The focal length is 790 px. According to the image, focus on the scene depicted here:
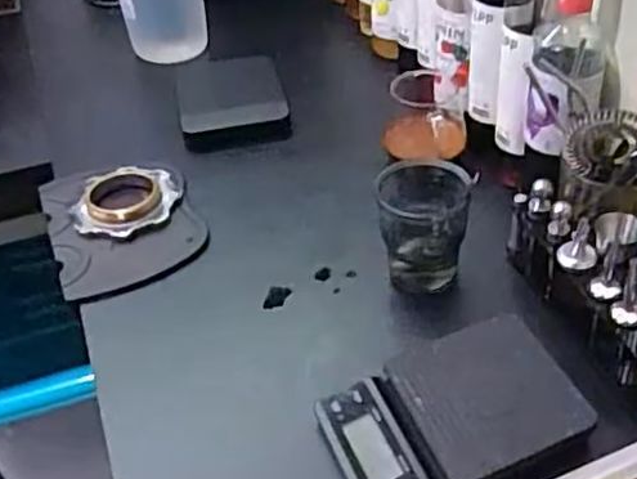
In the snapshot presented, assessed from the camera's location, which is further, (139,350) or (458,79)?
(458,79)

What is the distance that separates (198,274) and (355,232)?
0.166m

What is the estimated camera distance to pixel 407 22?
3.466 feet

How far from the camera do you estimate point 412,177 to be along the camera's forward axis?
0.756 meters

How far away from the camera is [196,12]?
122.5cm

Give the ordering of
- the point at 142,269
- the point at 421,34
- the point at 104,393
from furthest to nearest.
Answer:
1. the point at 421,34
2. the point at 142,269
3. the point at 104,393

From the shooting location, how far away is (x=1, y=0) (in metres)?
1.231

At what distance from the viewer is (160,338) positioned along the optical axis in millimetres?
758

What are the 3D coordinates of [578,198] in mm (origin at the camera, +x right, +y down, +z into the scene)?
(247, -38, 723)

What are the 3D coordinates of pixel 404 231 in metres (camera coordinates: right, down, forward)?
(0.082, -0.008, 0.741)

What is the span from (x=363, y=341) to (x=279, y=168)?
0.984 feet

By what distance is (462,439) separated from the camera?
60.5 cm

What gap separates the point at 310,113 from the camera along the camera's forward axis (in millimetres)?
1052

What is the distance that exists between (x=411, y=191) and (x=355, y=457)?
10.56 inches

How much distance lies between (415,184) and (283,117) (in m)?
0.299

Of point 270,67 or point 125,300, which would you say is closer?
point 125,300

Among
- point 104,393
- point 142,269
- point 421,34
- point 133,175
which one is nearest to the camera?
point 104,393

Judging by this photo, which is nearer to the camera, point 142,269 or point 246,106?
point 142,269

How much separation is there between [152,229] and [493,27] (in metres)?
0.423

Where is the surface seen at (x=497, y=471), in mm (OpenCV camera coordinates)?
(133, 173, 577)

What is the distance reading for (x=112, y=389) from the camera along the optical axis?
2.381 feet

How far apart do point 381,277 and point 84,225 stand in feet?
1.050

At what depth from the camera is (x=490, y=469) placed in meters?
0.577
